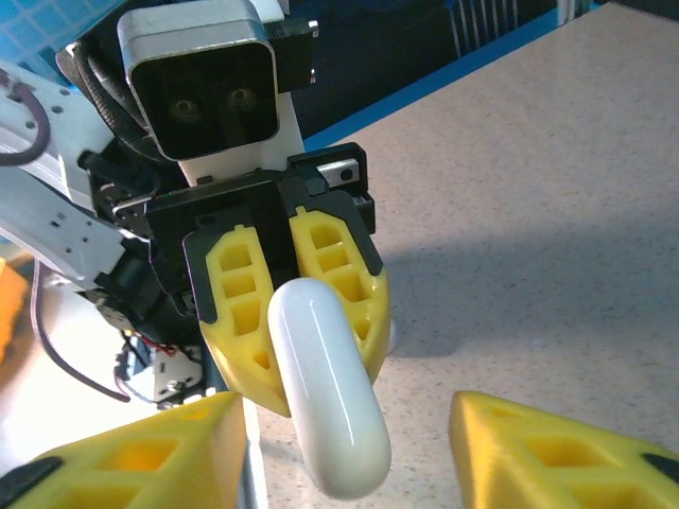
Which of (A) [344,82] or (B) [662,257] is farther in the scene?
(A) [344,82]

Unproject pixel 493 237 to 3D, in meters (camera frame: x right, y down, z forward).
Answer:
(0.170, -0.024, 0.461)

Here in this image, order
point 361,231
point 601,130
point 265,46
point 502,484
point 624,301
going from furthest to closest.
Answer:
point 601,130 → point 624,301 → point 361,231 → point 265,46 → point 502,484

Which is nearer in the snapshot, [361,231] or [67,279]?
[361,231]

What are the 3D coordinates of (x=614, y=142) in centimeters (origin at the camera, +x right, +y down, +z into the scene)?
(31.9, -13.6, 48.0)

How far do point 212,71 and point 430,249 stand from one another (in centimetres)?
39.2

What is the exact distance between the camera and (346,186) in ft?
0.622

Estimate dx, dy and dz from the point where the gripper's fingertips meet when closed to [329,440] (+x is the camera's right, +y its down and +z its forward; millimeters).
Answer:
(-4, 7, 2)

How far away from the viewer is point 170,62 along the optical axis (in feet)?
0.371

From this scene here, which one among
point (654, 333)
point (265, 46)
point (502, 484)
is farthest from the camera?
point (654, 333)

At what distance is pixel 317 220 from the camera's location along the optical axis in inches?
6.08

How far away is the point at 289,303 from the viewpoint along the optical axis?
111 mm

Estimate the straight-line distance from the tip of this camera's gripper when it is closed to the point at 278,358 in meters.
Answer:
0.025

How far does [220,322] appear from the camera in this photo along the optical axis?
13.1 centimetres

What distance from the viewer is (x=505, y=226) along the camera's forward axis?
18.26 inches

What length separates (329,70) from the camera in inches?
27.29

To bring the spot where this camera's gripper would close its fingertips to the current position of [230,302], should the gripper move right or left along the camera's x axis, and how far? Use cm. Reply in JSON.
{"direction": "left", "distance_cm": 3.7}

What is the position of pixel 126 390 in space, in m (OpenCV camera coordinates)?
(-0.270, 0.167, 0.520)

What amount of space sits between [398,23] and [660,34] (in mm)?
368

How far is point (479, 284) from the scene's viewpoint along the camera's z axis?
43.0cm

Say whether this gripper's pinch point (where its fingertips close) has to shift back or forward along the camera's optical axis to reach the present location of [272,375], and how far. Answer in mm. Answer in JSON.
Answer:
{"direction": "forward", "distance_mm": 29}

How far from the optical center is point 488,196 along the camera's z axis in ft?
1.640

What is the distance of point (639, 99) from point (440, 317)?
379 mm

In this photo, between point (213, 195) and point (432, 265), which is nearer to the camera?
point (213, 195)

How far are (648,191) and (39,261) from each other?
621mm

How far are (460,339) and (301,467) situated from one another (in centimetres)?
19.2

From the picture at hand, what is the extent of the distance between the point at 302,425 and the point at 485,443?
1.77 inches
